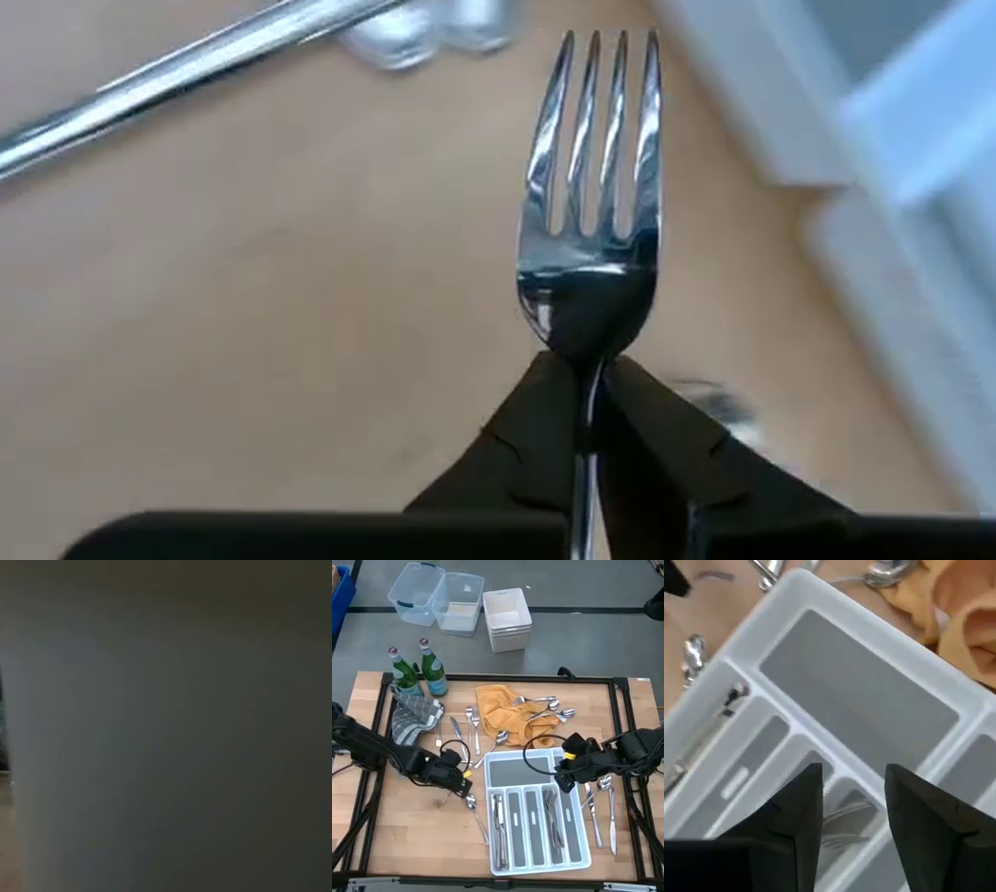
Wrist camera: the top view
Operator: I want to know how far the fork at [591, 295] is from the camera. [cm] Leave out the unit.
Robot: 9.9
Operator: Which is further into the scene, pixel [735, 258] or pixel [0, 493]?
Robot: pixel [735, 258]
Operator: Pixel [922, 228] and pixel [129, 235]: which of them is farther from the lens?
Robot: pixel [922, 228]
